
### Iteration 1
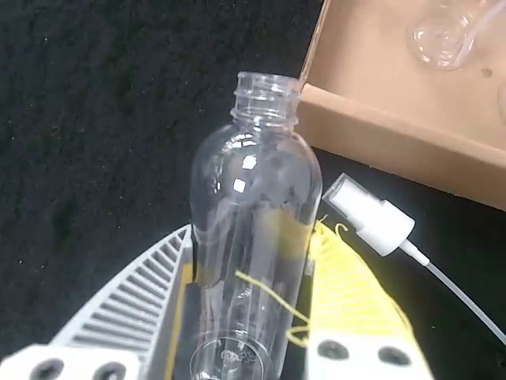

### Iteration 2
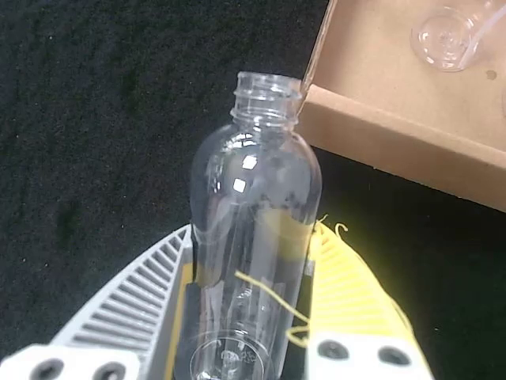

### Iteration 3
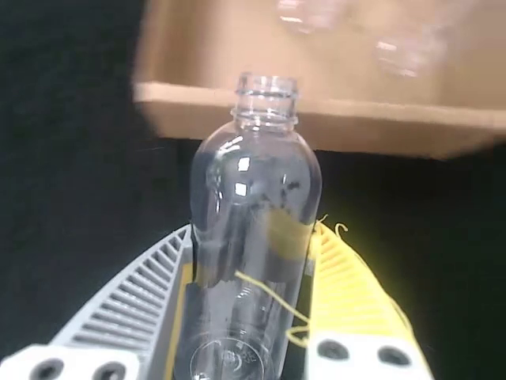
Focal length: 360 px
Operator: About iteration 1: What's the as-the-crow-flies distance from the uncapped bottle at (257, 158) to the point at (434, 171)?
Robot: The estimated distance from the point at (434, 171) to the uncapped bottle at (257, 158) is 11.3 cm.
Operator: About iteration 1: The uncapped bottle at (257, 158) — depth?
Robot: Looking through the camera, the uncapped bottle at (257, 158) is about 10.4 cm away.
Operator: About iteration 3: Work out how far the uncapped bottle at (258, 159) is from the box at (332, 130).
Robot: The straight-line distance between the uncapped bottle at (258, 159) and the box at (332, 130) is 7.6 cm.
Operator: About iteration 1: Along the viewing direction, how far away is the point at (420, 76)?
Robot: Measured from the camera, the point at (420, 76) is 20.7 cm away.
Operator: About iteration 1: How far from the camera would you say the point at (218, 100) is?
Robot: The point at (218, 100) is at a depth of 19.8 cm.
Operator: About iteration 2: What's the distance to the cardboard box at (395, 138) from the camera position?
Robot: The z-distance from the camera to the cardboard box at (395, 138) is 15.5 cm.
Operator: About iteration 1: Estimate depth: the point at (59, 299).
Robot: Looking through the camera, the point at (59, 299) is about 17.6 cm away.
